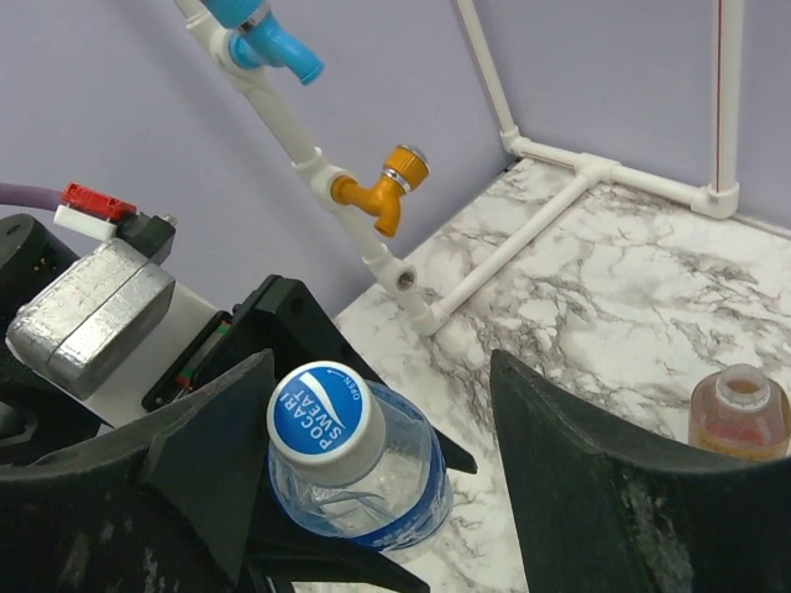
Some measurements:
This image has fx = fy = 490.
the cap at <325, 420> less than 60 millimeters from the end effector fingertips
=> yes
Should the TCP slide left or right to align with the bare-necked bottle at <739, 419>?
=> right
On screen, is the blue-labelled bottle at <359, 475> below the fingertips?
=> yes
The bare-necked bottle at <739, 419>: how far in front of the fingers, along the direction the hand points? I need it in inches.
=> roughly 2.7 inches
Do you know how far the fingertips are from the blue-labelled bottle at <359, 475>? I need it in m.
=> roughly 0.033 meters
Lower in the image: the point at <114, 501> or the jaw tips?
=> the point at <114, 501>
